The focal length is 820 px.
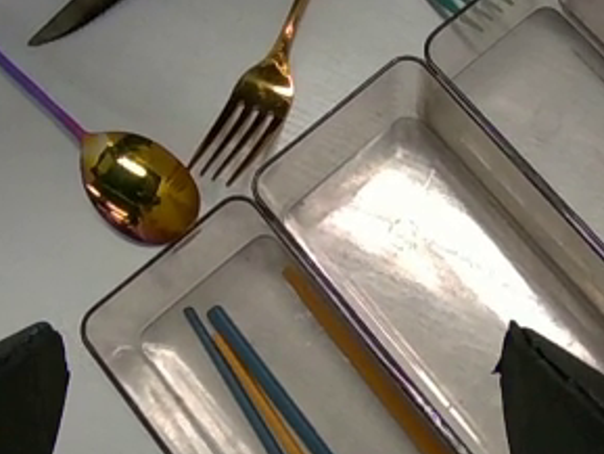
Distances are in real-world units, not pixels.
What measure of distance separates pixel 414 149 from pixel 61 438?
0.192 metres

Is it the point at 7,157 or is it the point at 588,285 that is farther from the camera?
the point at 7,157

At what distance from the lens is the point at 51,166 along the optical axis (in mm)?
368

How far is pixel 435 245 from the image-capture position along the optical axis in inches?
13.35

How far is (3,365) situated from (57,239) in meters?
0.249

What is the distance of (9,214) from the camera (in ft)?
1.200

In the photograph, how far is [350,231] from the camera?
345mm

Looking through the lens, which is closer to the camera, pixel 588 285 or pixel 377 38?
pixel 588 285

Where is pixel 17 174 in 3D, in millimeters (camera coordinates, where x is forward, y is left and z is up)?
(369, 127, 23)

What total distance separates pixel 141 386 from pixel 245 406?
0.150ft

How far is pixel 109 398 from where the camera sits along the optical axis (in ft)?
1.126

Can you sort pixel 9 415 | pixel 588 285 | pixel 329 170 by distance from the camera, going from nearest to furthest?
pixel 9 415, pixel 588 285, pixel 329 170

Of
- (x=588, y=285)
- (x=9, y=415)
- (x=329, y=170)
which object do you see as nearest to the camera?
(x=9, y=415)

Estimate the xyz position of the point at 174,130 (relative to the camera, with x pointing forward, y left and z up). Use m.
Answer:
(0.364, 0.056, 0.042)

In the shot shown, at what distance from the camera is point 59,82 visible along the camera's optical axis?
376 millimetres

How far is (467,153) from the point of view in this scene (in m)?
0.344

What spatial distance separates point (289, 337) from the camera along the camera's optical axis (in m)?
0.339

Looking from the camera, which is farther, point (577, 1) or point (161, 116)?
point (161, 116)

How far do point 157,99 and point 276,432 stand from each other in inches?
6.09

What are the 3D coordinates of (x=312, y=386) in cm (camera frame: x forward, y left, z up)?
(33.4, -0.4, -6.5)

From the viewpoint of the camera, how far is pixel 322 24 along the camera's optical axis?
0.366 meters

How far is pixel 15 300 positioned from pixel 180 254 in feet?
0.249

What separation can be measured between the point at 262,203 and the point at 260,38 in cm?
8.0
